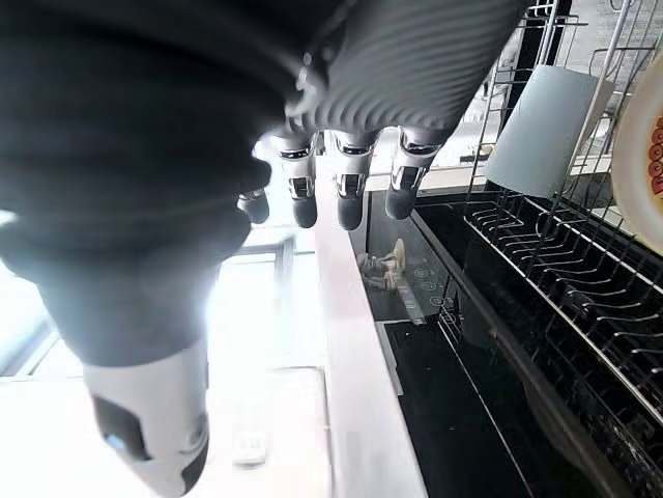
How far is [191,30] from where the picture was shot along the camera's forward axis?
44 mm

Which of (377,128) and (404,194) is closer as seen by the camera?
(377,128)

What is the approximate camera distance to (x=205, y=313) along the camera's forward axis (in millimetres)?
74

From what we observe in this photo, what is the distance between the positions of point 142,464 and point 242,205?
0.468 feet

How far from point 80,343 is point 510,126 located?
17.14 inches

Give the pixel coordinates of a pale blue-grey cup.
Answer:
(542,129)

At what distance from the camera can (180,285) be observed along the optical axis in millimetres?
61

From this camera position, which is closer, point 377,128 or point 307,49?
point 307,49

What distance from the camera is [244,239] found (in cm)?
7.1

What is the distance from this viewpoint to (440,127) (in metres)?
0.089

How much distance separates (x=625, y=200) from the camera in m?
0.257

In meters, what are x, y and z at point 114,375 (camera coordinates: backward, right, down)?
(-0.063, -0.039, 0.021)

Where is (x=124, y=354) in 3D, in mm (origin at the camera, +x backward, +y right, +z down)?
(-61, -36, 17)

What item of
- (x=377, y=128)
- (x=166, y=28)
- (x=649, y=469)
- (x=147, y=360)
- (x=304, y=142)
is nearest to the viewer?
(x=166, y=28)

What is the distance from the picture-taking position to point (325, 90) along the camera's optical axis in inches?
2.83

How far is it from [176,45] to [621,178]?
336mm

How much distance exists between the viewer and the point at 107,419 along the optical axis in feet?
0.224
